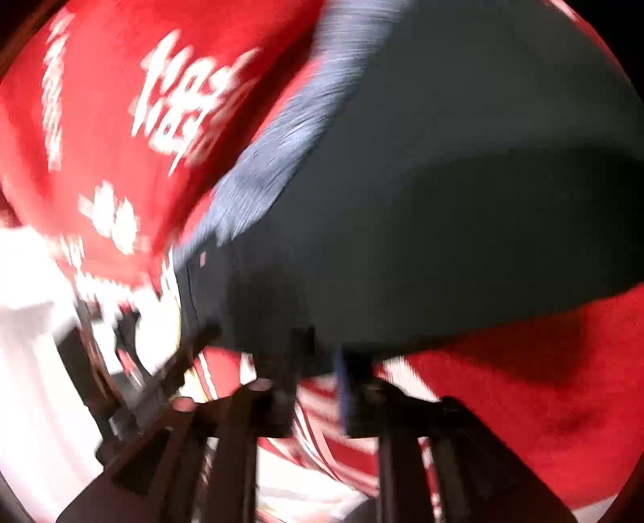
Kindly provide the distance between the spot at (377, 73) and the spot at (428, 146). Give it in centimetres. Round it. Around 8 cm
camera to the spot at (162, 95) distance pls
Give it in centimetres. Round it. Around 19 cm
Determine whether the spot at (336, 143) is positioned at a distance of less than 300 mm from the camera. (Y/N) Y
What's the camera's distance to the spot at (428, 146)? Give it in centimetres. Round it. Around 12 cm
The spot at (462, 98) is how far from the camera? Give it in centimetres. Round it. Around 10 cm
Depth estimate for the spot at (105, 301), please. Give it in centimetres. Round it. Around 104 cm
